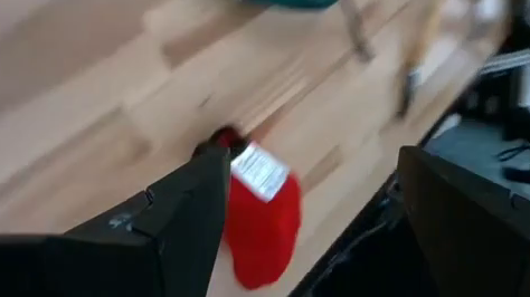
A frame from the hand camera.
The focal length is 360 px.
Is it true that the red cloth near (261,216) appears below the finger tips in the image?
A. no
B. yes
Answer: B
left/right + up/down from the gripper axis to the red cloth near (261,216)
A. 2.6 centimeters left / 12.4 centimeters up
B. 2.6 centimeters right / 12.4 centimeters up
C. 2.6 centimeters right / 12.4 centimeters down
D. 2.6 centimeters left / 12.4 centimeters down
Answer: D
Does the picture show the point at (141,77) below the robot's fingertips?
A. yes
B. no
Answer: B
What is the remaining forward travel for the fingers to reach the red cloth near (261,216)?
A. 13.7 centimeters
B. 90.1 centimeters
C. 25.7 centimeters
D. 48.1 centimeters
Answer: A
